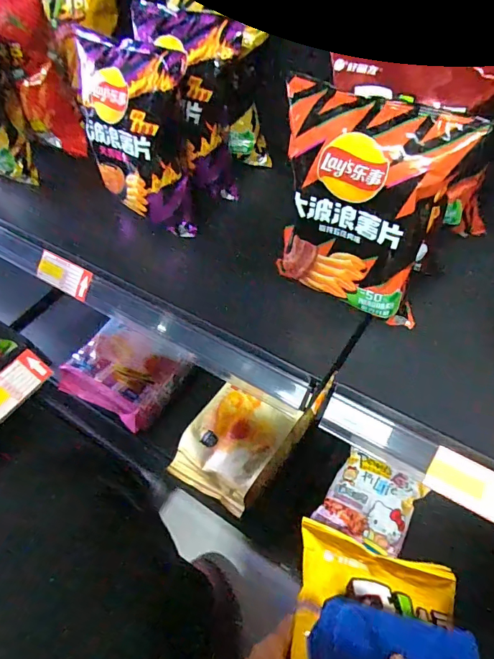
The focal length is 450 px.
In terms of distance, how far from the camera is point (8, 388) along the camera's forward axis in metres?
0.50

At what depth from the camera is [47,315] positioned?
1.00 m

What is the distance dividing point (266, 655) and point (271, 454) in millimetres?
339

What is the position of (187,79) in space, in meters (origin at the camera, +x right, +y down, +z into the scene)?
(-0.069, -0.291, 0.519)

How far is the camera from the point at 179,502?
0.79 m

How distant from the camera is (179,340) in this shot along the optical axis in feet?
2.47

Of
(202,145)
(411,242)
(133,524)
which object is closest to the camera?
(411,242)

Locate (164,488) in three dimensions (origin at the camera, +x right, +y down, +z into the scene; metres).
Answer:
(-0.153, 0.293, 0.822)

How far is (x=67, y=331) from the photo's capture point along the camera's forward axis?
1022 mm

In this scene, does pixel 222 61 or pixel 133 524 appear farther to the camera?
pixel 133 524

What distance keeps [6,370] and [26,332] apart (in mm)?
489

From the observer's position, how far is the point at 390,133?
34.9 cm

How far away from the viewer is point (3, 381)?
1.649 feet

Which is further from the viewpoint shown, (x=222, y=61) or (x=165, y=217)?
(x=165, y=217)

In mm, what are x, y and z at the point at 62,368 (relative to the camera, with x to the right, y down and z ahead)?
(-333, 71, 809)

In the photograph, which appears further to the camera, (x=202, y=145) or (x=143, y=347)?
(x=143, y=347)

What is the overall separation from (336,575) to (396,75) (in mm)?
434

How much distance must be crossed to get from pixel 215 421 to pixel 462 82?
0.54 m

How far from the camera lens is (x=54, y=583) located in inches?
27.99

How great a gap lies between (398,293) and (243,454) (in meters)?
0.36

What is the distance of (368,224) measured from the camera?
1.301ft

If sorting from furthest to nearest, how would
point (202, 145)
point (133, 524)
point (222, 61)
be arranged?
point (133, 524) > point (202, 145) > point (222, 61)

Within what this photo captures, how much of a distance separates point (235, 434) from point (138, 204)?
0.37m
